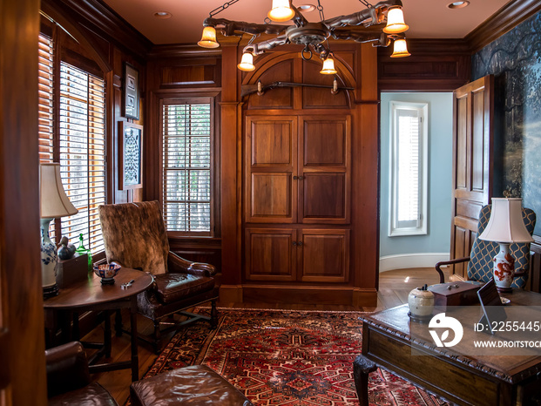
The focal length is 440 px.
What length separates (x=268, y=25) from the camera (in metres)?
2.55

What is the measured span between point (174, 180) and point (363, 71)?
2.37 meters

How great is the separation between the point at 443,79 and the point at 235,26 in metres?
2.95

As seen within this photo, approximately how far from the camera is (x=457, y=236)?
15.3ft

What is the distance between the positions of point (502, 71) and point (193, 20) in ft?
9.61

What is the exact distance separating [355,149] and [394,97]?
83.3 inches

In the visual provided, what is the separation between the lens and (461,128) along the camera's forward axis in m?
4.50

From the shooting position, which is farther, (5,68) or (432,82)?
(432,82)

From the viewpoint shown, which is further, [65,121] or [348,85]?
[348,85]

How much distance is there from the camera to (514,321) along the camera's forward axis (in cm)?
210

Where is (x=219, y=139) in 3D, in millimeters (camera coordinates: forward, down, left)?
(4871, -706, 575)

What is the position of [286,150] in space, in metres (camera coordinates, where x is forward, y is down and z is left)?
(4.51, -0.55, -0.16)

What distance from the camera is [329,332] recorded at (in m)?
3.71

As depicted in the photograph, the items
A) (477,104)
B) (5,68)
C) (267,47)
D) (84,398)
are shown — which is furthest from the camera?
(477,104)

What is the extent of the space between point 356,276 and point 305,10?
103 inches

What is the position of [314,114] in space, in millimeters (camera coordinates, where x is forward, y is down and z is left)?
(4462, -907, -447)

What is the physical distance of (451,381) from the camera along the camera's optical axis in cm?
185

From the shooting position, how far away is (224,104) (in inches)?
179

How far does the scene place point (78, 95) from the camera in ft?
11.6

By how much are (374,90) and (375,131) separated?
0.42 meters

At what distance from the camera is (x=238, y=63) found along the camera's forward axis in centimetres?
449

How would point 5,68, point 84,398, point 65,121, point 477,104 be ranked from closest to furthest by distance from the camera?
point 5,68 → point 84,398 → point 65,121 → point 477,104

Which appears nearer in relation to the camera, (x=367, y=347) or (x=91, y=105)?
(x=367, y=347)
